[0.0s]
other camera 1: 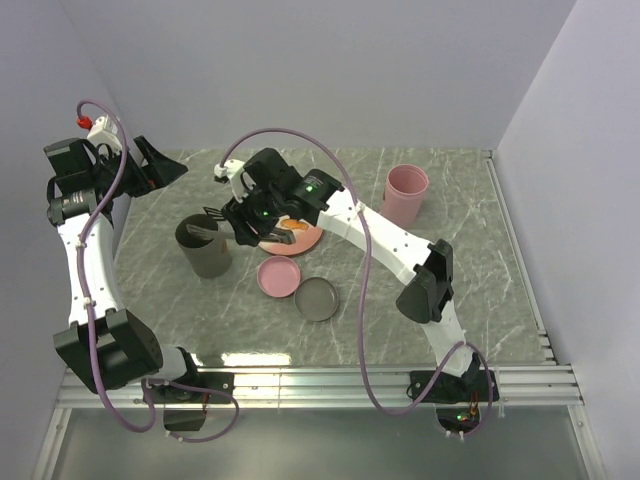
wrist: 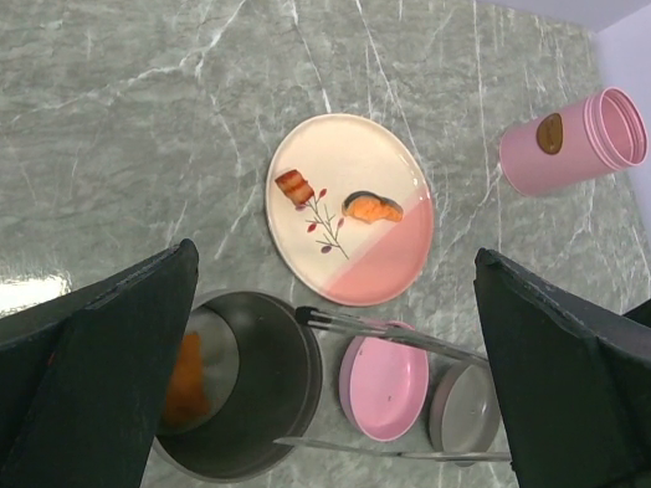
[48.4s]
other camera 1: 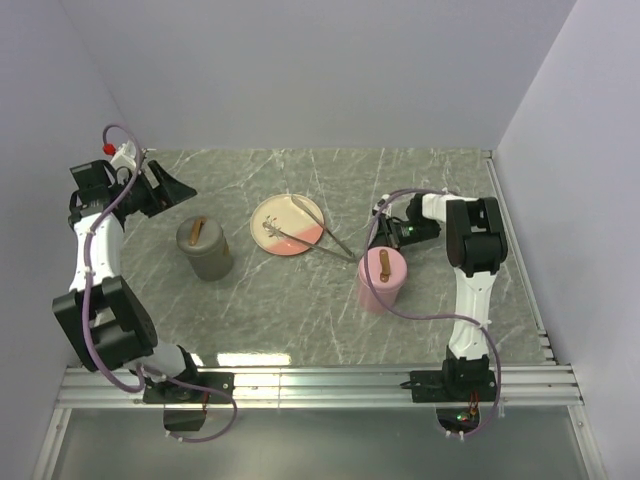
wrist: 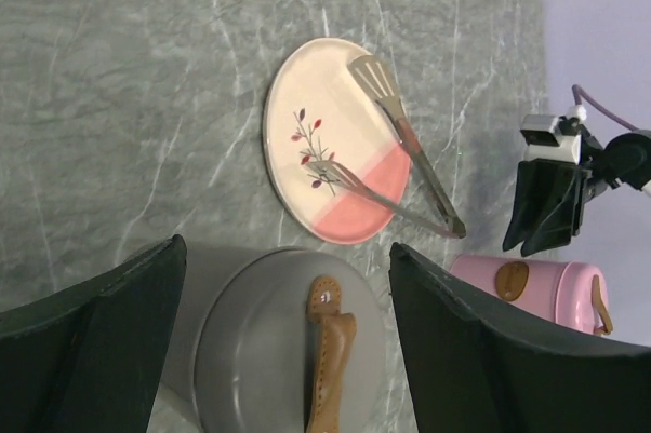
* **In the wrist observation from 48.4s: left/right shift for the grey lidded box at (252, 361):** 1.5 cm to the left
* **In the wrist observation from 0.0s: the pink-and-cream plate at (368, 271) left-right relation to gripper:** right
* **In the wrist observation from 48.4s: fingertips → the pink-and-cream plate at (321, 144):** 27.8 cm
